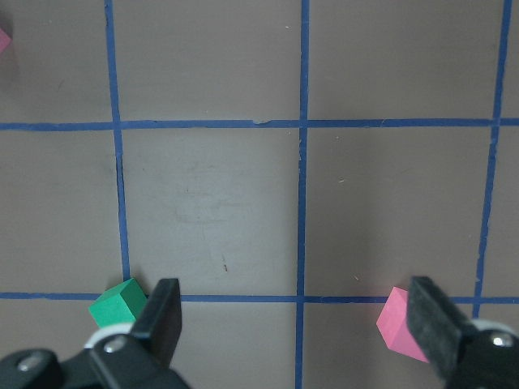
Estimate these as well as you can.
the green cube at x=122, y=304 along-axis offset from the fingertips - 11.2 in
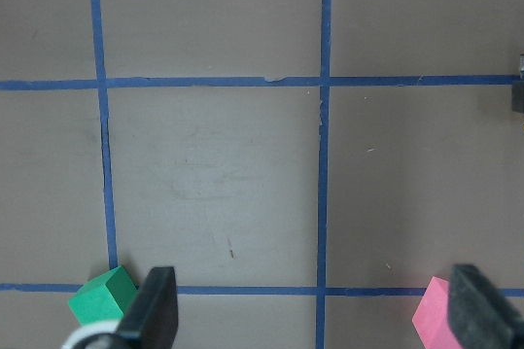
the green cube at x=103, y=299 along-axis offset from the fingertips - 11.3 in
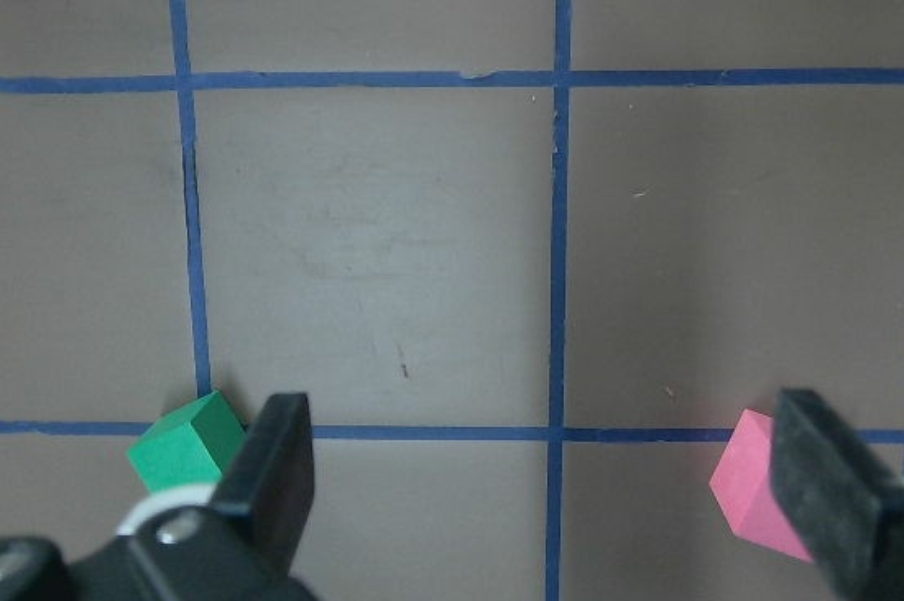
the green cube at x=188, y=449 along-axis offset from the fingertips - 11.3 in
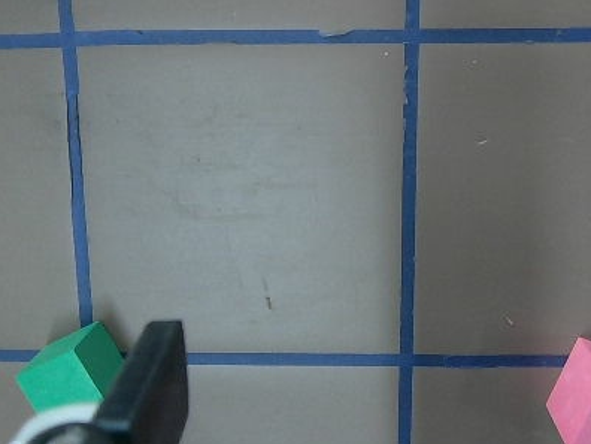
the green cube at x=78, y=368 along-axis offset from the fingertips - 11.2 in
